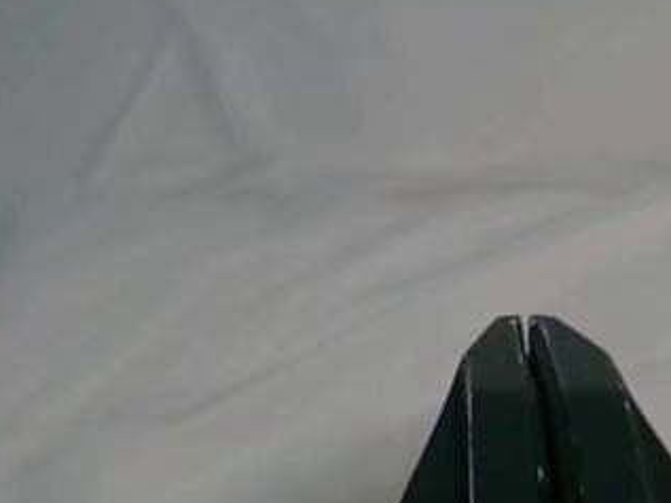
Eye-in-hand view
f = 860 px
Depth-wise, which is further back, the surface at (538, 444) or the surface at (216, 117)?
surface at (216, 117)
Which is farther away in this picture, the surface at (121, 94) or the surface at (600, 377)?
surface at (121, 94)
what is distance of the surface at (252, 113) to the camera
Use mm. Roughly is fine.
625
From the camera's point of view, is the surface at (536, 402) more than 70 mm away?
Yes.
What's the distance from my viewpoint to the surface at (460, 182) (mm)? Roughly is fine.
539
